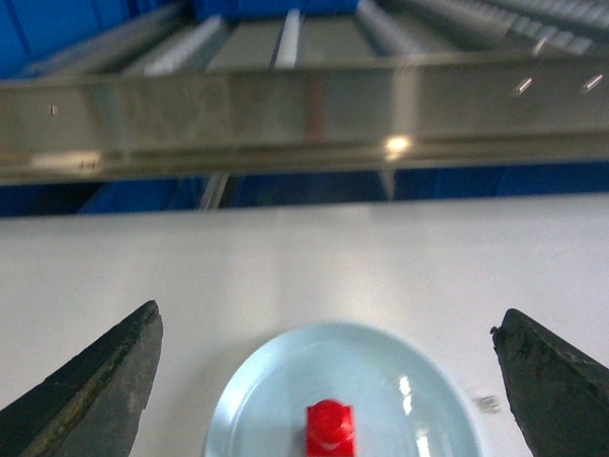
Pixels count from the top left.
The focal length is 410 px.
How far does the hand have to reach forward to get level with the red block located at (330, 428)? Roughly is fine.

Roughly 8 centimeters.

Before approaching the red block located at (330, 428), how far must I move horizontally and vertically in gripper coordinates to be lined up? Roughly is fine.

Right 1 centimeter; down 17 centimeters.

